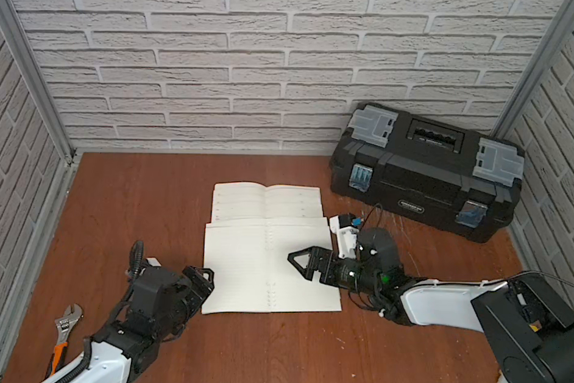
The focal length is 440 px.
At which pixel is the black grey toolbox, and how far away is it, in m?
(456, 181), 0.957 m
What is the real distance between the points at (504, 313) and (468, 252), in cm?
58.6
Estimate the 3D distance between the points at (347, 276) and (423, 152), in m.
0.37
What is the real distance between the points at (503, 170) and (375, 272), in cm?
43.3
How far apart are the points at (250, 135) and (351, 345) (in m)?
0.62
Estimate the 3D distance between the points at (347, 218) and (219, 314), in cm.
33.6
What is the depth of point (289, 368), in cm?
86.4
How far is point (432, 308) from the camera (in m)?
0.64
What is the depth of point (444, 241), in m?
1.06
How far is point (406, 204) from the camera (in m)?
1.05
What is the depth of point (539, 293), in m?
0.52
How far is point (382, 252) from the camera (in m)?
0.73
